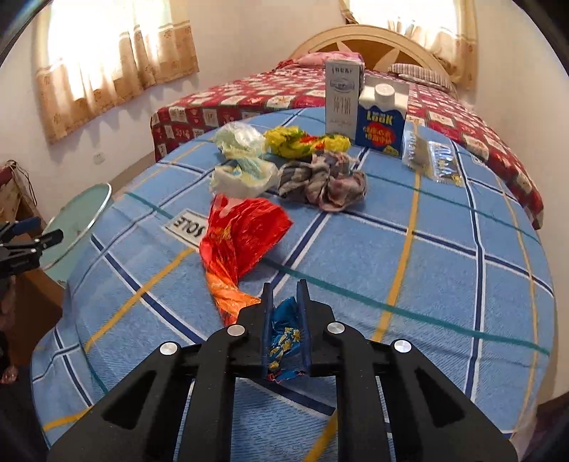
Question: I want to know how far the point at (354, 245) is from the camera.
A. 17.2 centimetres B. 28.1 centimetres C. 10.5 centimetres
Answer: A

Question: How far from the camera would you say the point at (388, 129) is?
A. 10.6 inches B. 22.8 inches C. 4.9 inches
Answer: A

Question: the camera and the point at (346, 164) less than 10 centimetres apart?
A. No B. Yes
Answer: A

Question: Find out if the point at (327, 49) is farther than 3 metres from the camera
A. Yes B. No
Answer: B

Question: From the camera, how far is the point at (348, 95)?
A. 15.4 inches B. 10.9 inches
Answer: B

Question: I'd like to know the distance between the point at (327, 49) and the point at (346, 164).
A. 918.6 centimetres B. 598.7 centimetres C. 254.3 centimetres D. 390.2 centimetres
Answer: C

